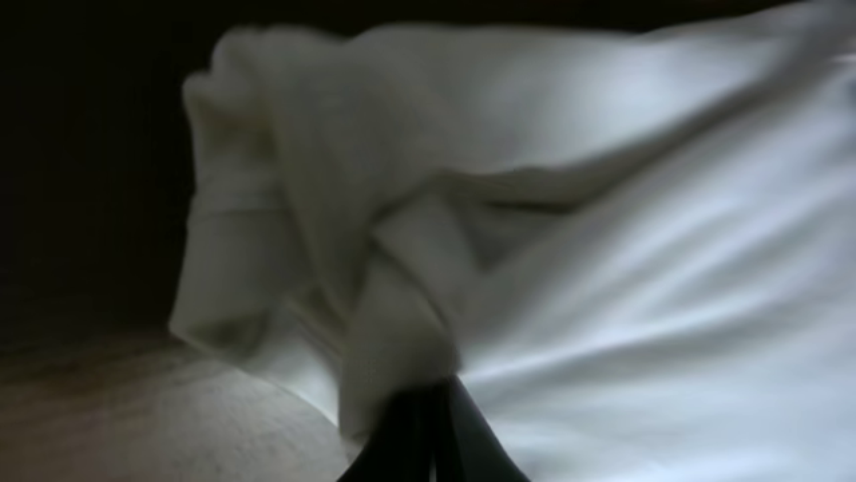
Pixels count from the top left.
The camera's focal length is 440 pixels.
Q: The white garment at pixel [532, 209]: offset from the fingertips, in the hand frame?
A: I'd say 1.1 inches right, 1.2 inches up and 1.4 inches forward.
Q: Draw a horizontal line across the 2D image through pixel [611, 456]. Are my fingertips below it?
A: No.
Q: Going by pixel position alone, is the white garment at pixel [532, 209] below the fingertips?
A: No.
